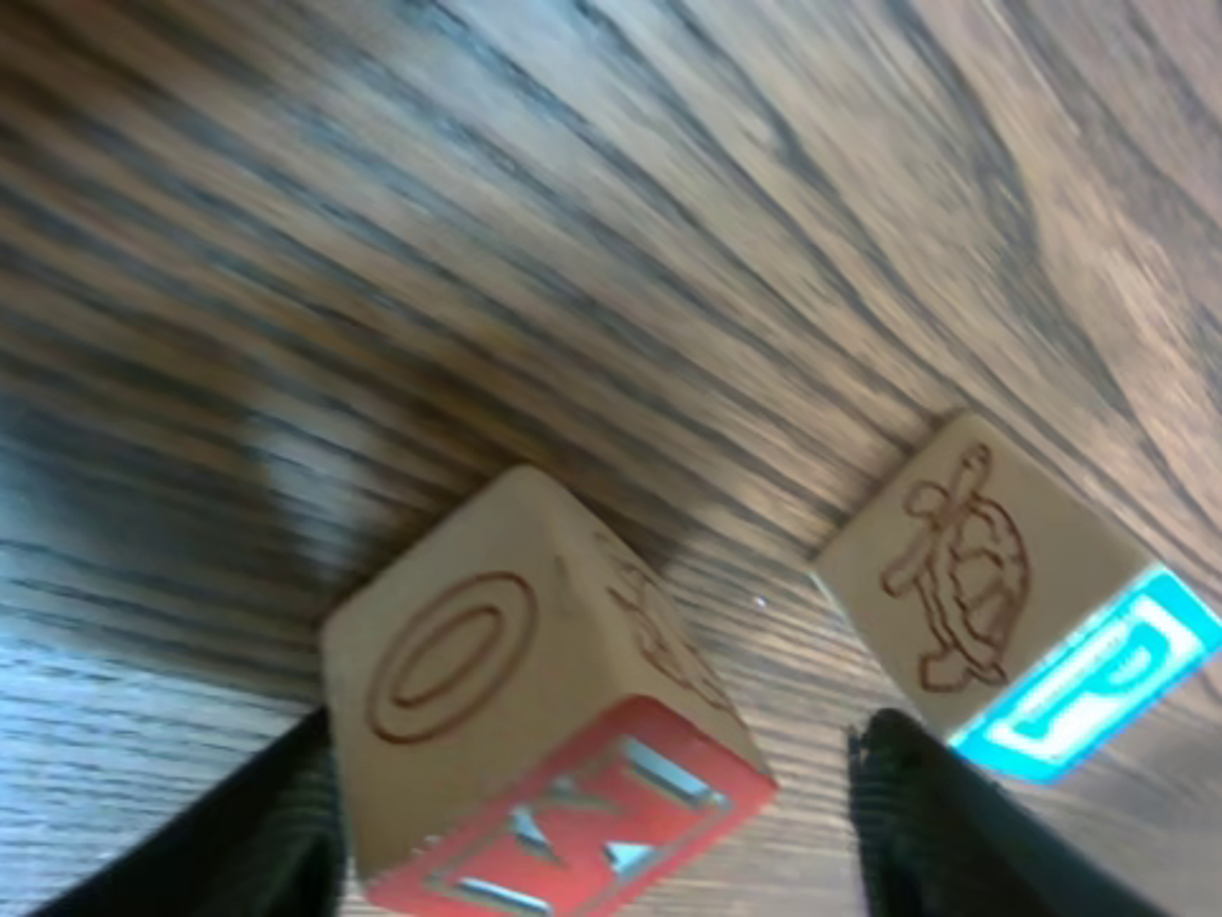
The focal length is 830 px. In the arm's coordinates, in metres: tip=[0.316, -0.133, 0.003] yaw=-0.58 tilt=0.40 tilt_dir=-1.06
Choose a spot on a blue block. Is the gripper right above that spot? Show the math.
Blue block: pixel (1146, 640)
Where the gripper would land: (589, 753)
Gap right in the image ≈ 0.059 m
Gap up in the image ≈ 0.015 m
Image right, in the arm's axes = (cos(yaw), sin(yaw)) = (cos(-0.58), sin(-0.58)) = (0.836, -0.548)
Image up, in the arm's axes = (-sin(yaw), cos(yaw)) = (0.548, 0.836)
Move = gap right · image right + gap up · image up = 0.059 · (0.836, -0.548) + 0.015 · (0.548, 0.836) = (0.058, -0.020) m
Target = tip + move = (0.316, -0.133) + (0.058, -0.020) = (0.374, -0.153) m
Distance to move = √(0.058² + (-0.020)²) = 0.061 m
Lined up (within 0.02 m)? 0.061 ≥ 0.02, so no
